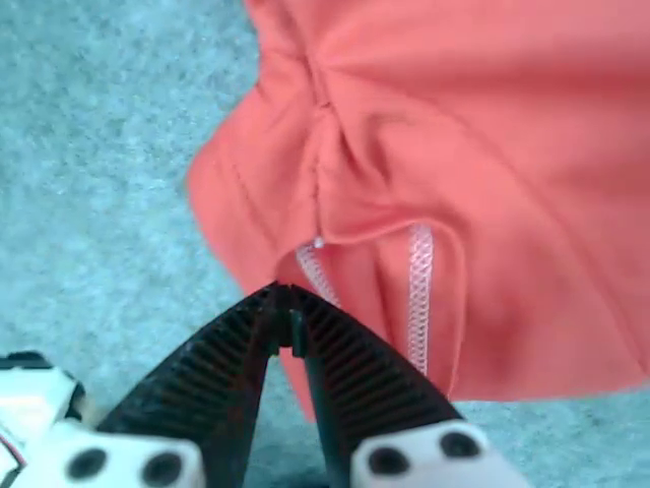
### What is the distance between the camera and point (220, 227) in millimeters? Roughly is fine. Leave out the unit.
138

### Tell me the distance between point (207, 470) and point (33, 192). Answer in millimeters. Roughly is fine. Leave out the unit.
110

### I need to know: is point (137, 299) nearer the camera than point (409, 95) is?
No

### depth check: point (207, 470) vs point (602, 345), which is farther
point (602, 345)

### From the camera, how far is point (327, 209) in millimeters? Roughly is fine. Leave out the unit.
130

